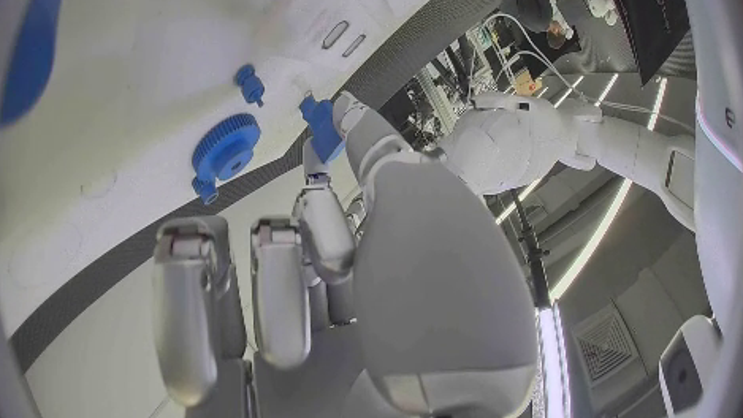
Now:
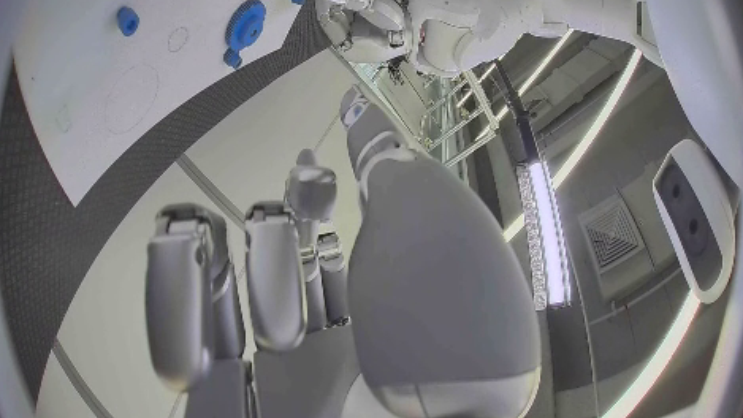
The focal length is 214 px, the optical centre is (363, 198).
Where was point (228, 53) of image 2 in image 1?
[198, 182]
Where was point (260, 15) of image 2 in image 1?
[251, 141]
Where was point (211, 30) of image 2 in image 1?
[165, 161]
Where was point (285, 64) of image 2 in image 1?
[286, 167]
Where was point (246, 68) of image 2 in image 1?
[231, 181]
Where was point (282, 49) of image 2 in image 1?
[283, 157]
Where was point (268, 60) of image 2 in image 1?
[263, 169]
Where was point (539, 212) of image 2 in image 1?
[545, 366]
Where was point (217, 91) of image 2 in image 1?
[188, 209]
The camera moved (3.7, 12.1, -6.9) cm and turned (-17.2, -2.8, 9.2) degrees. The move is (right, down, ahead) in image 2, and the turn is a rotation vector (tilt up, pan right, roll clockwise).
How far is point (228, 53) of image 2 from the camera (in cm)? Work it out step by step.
Match in image 1: (198, 182)
Lens distortion: too large to triangulate
Estimated depth ≈ 23.2 cm
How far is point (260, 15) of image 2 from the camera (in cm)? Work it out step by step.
Match in image 1: (251, 141)
Lens distortion: too large to triangulate
Estimated depth ≈ 22.3 cm
